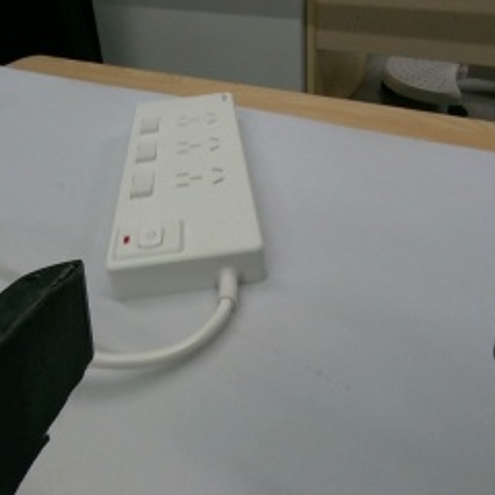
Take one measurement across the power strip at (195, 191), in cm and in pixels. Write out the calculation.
Real size ≈ 8.2 cm
Edge pixels: (118, 202), (247, 185)
Apparent size = √((247 - 118)² + (202 - 185)²) = 130 px
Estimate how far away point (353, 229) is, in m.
0.282
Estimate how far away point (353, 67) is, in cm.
180.8
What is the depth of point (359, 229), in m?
0.281
